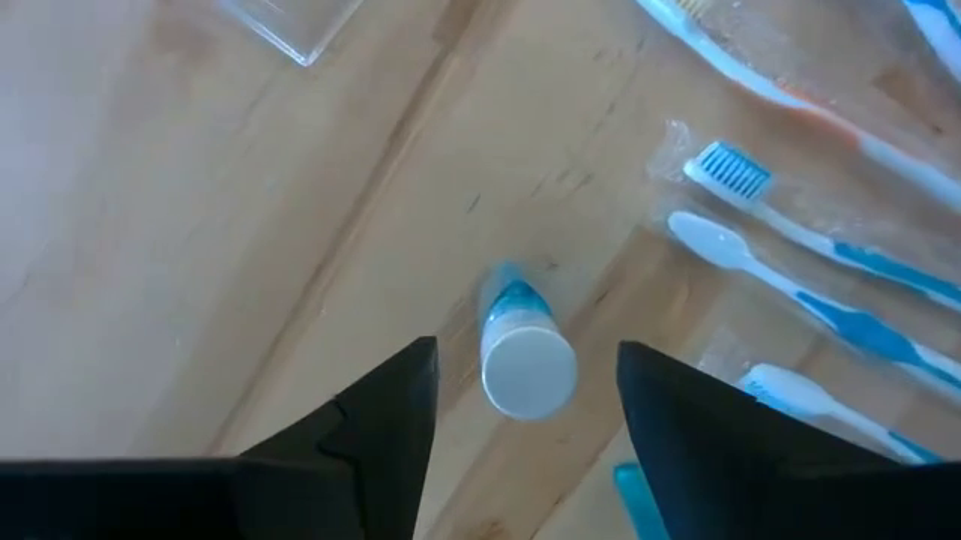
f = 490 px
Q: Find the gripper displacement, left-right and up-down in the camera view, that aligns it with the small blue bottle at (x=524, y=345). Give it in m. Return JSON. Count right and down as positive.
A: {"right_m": -0.001, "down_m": -0.003}
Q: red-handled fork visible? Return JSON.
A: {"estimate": false}
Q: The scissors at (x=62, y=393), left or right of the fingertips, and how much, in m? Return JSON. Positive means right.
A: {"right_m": null}
